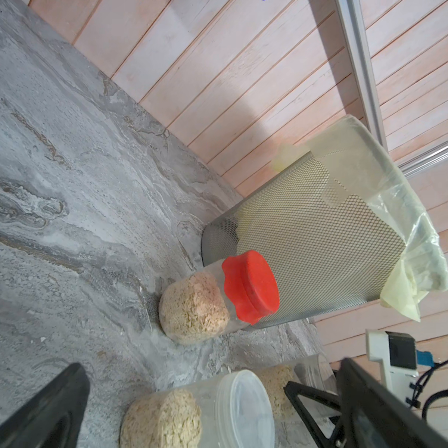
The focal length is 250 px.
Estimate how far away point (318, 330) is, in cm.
74.6
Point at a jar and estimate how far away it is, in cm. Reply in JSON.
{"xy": [215, 413], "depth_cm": 16.6}
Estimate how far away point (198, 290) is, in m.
0.27
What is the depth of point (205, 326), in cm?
26.3
